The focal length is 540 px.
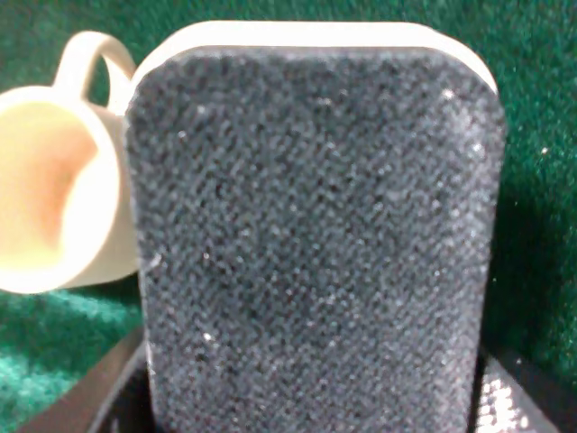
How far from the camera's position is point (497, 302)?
145 millimetres

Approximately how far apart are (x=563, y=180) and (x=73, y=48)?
0.431 ft

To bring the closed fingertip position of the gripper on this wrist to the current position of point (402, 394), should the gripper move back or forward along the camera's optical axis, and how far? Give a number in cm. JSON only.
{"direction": "back", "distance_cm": 3.4}

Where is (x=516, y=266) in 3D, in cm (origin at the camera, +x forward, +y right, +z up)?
(14.4, 6.0, -1.2)

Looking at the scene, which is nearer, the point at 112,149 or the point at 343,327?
the point at 343,327

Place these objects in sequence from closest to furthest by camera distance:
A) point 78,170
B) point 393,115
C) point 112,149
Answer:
point 393,115
point 112,149
point 78,170

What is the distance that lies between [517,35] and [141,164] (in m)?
0.116

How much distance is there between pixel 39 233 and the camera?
163mm

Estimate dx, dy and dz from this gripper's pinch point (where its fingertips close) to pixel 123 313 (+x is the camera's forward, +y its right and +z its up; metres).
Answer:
(0.052, -0.056, 0.001)

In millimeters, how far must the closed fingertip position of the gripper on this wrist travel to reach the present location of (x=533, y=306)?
64

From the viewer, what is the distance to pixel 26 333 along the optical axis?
182 millimetres

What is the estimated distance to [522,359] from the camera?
0.312 feet

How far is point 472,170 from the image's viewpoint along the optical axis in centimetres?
7.3

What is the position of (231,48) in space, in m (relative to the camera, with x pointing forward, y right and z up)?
(0.069, -0.007, 0.022)

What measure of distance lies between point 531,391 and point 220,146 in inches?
2.34

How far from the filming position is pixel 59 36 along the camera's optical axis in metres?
0.185

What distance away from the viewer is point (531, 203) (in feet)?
0.470

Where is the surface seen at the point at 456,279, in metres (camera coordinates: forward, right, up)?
(0.079, 0.025, -0.009)

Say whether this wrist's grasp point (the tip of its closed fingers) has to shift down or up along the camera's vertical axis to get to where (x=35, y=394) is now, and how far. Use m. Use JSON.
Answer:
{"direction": "down", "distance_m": 0.027}

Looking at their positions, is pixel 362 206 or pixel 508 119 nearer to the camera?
pixel 362 206

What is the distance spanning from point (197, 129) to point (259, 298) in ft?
0.086

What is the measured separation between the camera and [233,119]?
2.78 inches

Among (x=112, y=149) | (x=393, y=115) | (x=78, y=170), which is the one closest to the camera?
(x=393, y=115)

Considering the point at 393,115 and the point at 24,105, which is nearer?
the point at 393,115

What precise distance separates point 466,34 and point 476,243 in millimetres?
92

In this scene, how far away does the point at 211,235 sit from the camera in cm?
7.6
